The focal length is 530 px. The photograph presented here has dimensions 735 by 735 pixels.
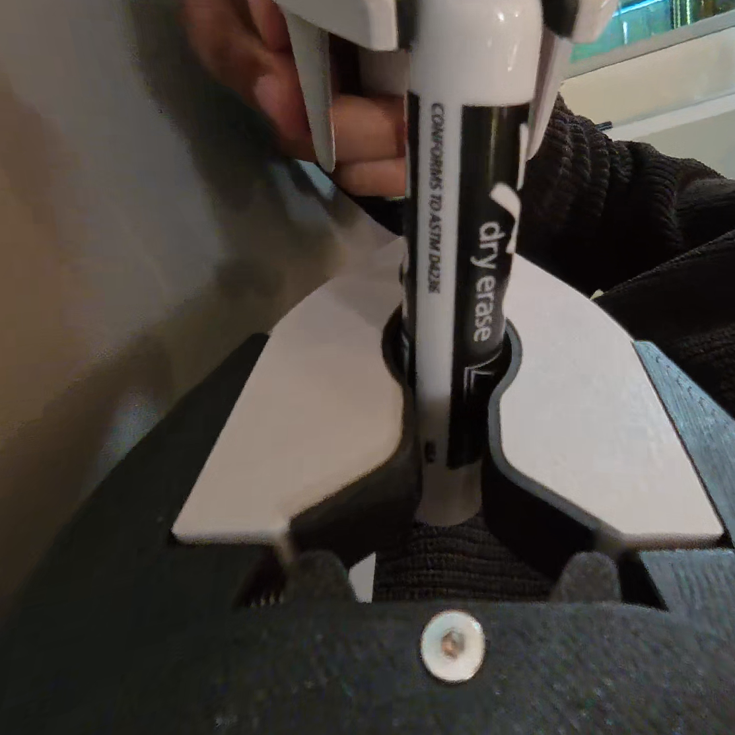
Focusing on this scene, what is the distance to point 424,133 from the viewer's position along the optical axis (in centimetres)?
6.4

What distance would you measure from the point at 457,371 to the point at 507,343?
0.013 m

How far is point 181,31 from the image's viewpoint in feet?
0.503

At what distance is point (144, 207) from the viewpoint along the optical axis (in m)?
0.132

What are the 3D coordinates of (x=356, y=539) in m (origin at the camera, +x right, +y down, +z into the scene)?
(0.000, 0.022, 0.076)

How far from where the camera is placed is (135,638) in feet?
0.211

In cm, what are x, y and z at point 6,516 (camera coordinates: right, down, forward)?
(-5.4, 2.1, 9.9)

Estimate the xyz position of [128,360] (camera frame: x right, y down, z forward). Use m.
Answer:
(-0.048, -0.003, 0.123)

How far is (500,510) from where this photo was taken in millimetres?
77

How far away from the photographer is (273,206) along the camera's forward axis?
0.185 metres

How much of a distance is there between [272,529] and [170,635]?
14 mm

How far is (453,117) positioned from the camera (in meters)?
0.060

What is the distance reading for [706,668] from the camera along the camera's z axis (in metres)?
0.049

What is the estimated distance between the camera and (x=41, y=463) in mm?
105
